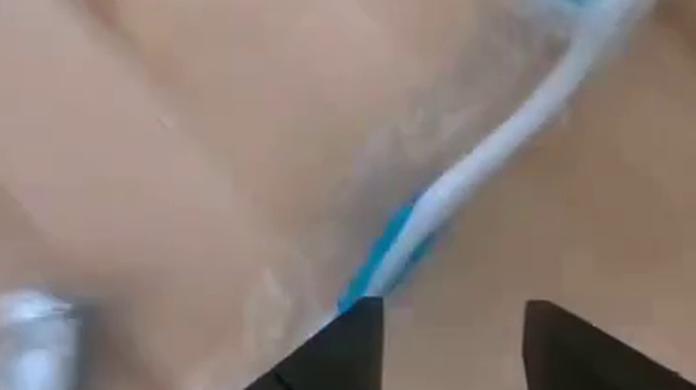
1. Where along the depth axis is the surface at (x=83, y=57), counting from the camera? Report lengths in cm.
Approximately 13.9cm.
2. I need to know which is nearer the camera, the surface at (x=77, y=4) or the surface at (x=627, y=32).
Pretty sure it's the surface at (x=627, y=32).
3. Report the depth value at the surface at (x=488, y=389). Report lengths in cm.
The surface at (x=488, y=389) sits about 12.8cm away.
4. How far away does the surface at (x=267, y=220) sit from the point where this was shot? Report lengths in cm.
Somewhere near 13.4cm.
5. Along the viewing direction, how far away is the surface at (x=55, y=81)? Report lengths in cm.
Roughly 14.1cm from the viewpoint.
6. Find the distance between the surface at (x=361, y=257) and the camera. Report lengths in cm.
It's about 13.0cm away.
